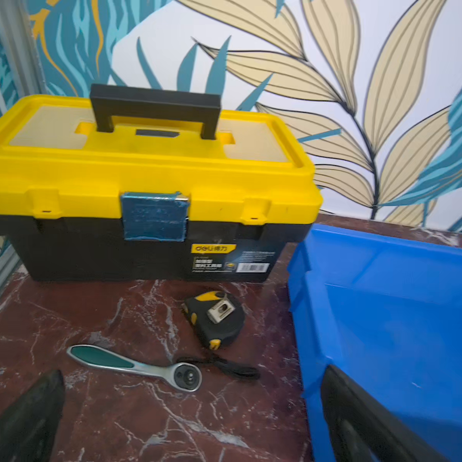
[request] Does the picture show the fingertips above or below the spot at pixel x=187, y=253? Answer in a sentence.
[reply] The fingertips appear below the spot at pixel x=187, y=253 in the picture.
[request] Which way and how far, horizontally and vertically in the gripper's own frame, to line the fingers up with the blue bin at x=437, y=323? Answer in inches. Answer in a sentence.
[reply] Move the gripper 13.6 inches to the right and 7.1 inches down.
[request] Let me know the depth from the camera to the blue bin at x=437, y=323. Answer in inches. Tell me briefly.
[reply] Somewhere near 14.1 inches.
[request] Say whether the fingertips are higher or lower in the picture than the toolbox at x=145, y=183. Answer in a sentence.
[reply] In the picture, the fingertips appear lower than the toolbox at x=145, y=183.
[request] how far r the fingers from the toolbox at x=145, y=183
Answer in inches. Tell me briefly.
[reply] I estimate 7.4 inches.
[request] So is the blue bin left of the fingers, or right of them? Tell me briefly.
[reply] I'm going with right.
